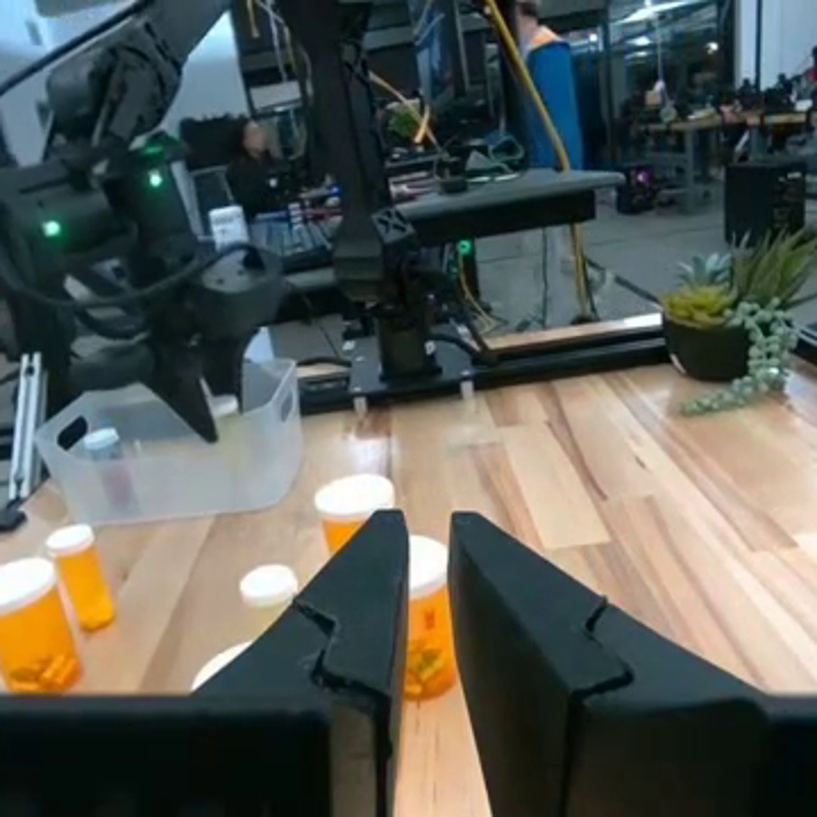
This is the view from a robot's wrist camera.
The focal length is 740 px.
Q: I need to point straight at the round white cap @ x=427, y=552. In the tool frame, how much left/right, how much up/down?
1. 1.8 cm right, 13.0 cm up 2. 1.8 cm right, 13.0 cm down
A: 2. 1.8 cm right, 13.0 cm down
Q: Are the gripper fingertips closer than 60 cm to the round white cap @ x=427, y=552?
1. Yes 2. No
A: 1. Yes
